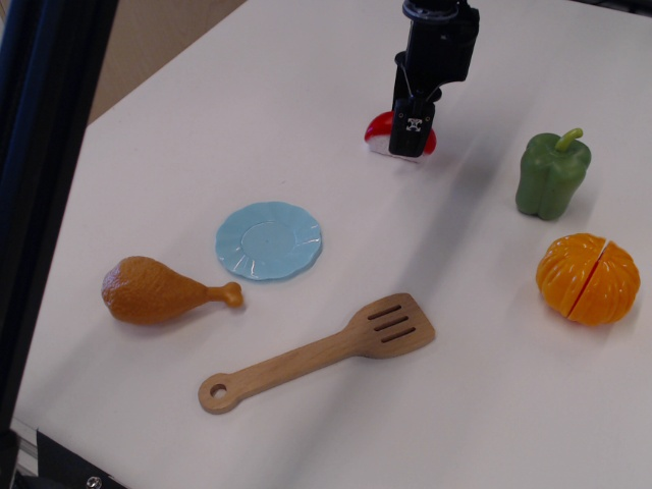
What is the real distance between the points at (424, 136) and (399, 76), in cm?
6.6
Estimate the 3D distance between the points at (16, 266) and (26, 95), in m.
0.048
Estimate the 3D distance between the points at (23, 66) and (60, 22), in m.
0.015
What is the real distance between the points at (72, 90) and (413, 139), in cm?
35.6
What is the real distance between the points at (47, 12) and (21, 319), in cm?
8.8
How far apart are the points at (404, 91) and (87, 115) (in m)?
0.393
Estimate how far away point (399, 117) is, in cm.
47.7
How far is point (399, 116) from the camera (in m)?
0.478
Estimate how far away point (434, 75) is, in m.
0.473
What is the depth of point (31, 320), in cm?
18.9
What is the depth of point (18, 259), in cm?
17.6
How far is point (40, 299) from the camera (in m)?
0.189
